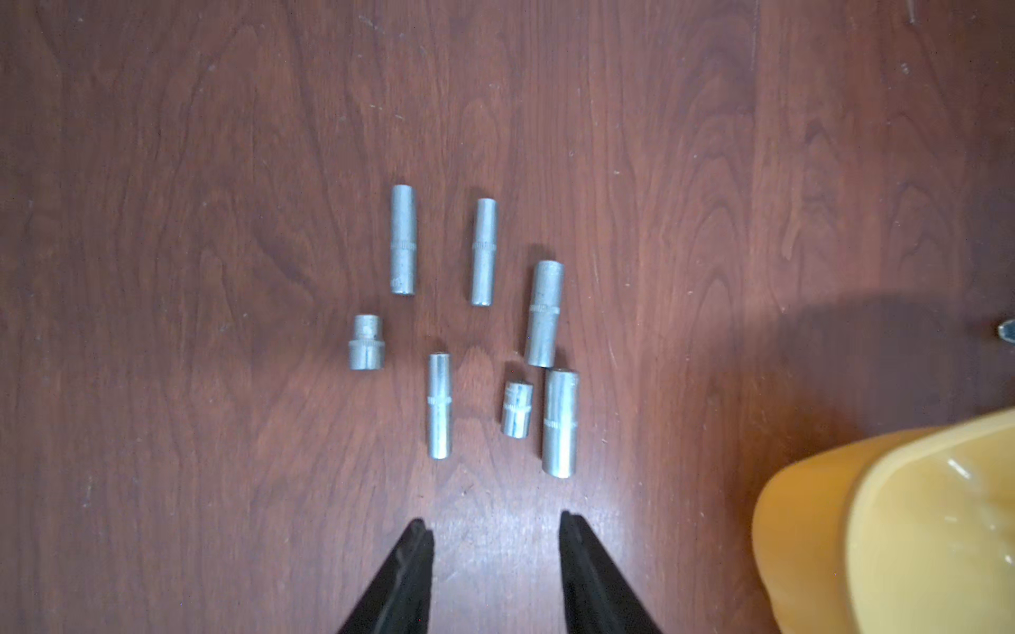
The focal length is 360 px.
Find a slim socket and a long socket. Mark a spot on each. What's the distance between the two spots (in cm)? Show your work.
Slim socket: pixel (544, 309), depth ≈ 17.1 cm
Long socket: pixel (439, 423), depth ≈ 16.8 cm
Offset across the image ≈ 7.1 cm
Depth offset = 17.1 - 16.8 = 0.3 cm
Straight-line distance = √(offset across the image² + depth offset²) = √(7.1² + 0.3²) = 7.1 cm
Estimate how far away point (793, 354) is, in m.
0.21
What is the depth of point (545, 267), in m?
0.17
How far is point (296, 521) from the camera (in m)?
0.17
